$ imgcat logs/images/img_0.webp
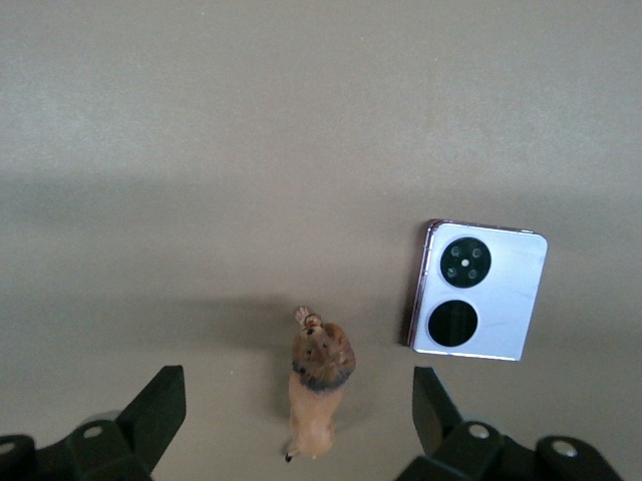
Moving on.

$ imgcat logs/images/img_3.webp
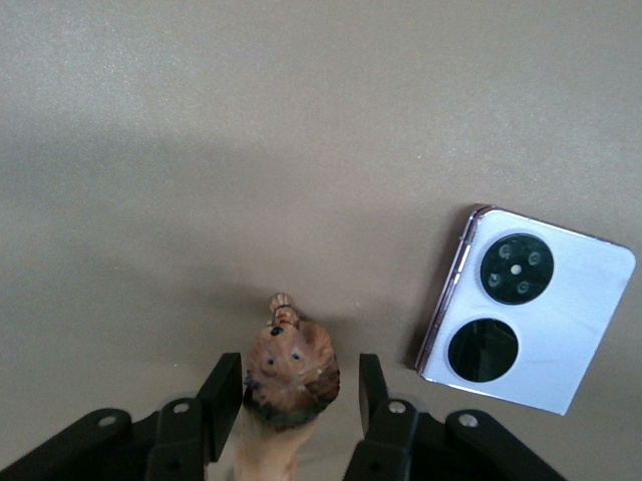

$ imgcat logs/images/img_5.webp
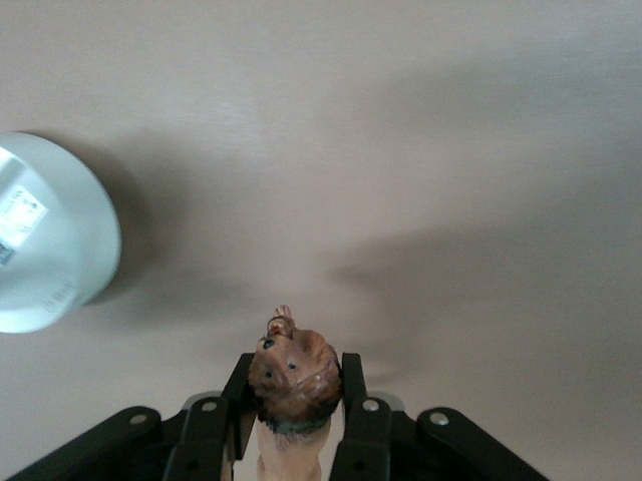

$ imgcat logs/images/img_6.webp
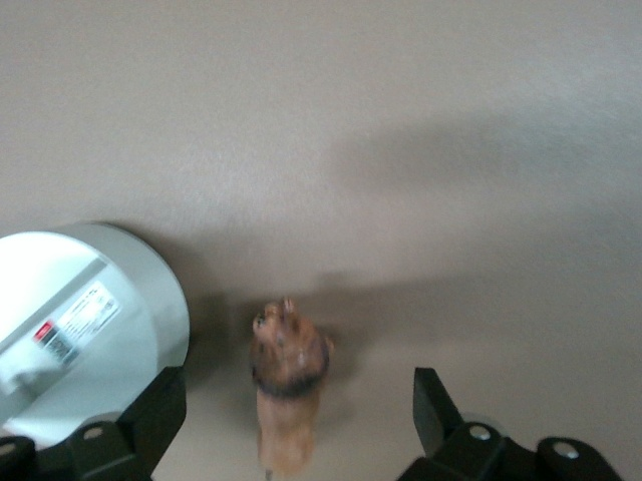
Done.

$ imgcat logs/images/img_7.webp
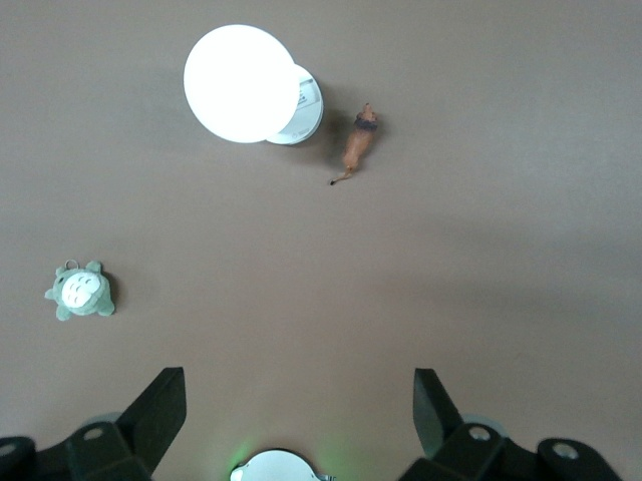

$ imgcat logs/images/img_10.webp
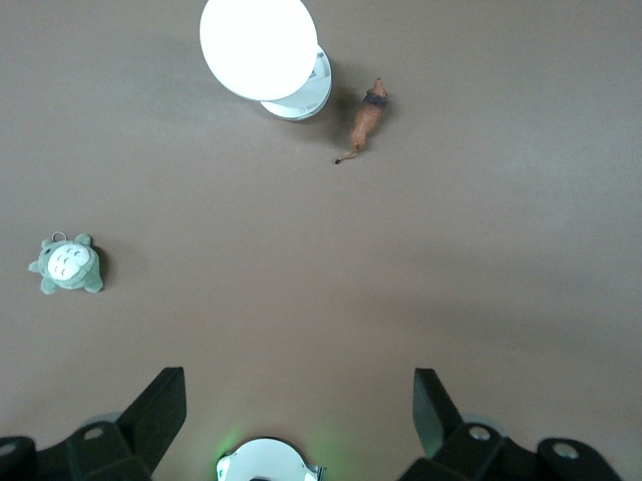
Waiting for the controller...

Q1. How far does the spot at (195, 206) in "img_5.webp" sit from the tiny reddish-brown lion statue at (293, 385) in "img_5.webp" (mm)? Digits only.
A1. 151

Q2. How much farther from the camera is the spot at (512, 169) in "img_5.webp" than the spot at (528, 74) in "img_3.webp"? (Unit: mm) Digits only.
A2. 47

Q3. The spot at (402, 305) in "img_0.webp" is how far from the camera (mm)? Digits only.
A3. 255

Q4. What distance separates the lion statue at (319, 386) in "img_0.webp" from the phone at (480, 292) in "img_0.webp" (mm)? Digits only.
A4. 119

